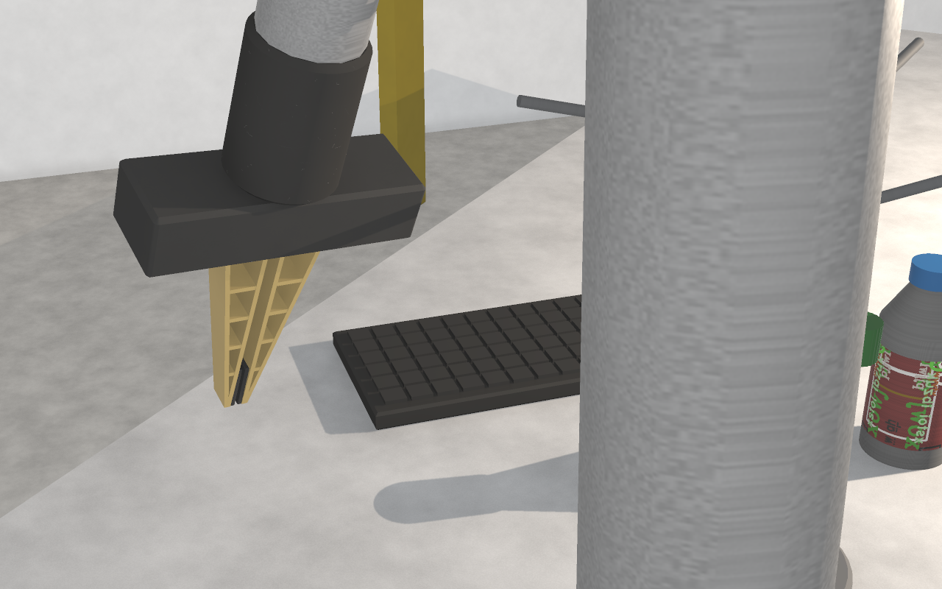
How much farther the point at (32, 458) is than the point at (549, 319) from the camera: 99.9 centimeters.
From the point at (702, 89) to the point at (32, 458) it is 195.3 centimeters.
Out of the point at (923, 379) and the point at (722, 445), the one further from the camera is the point at (923, 379).
From the lens, the point at (888, 213) is about 121.2 centimeters away.
